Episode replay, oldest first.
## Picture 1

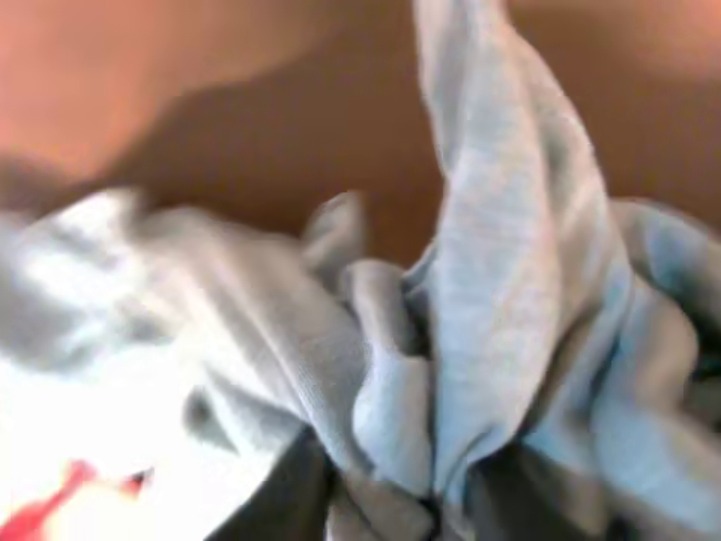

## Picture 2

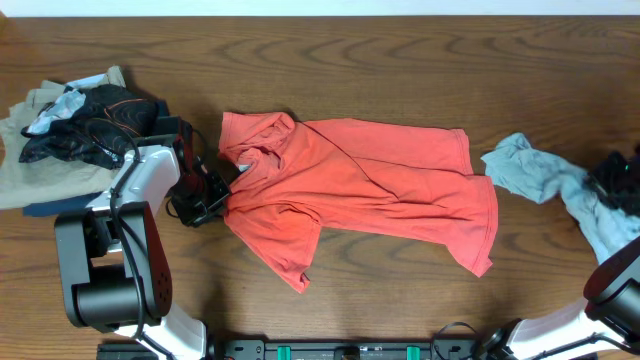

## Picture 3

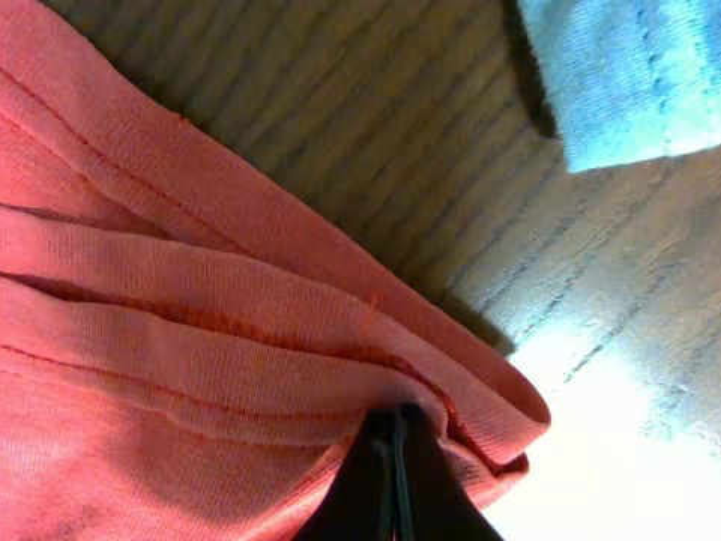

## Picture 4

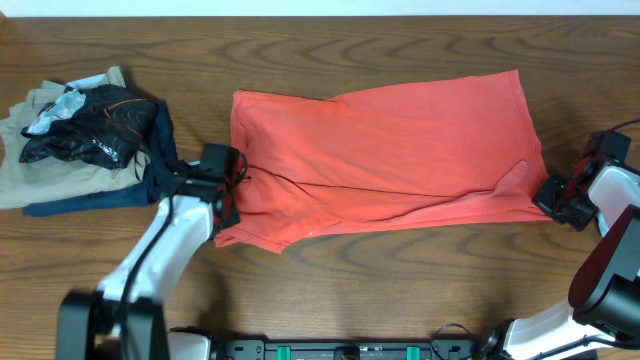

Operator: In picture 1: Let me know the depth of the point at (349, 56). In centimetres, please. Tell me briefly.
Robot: Roughly 13.8 centimetres.
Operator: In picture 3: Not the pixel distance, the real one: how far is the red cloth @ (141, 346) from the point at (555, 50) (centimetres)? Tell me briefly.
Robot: They're about 8.5 centimetres apart.
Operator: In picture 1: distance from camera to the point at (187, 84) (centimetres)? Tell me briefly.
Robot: Looks like 15.2 centimetres.
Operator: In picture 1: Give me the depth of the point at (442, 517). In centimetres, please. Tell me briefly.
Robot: It's about 8.2 centimetres away.
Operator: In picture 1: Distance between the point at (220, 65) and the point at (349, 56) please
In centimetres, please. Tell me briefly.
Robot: My estimate is 4.0 centimetres.
